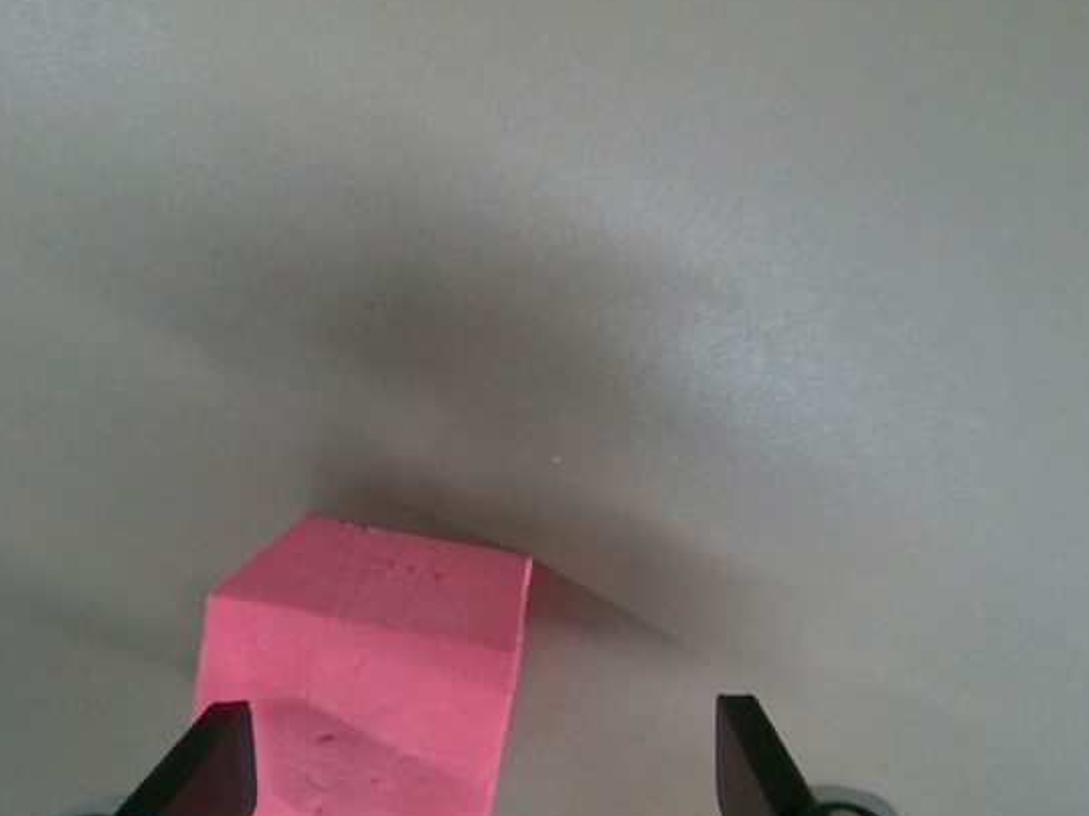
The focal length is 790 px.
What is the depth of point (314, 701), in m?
0.147
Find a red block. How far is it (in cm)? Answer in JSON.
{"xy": [367, 640], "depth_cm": 14.6}
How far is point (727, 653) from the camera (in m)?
0.204
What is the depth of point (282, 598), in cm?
15.0
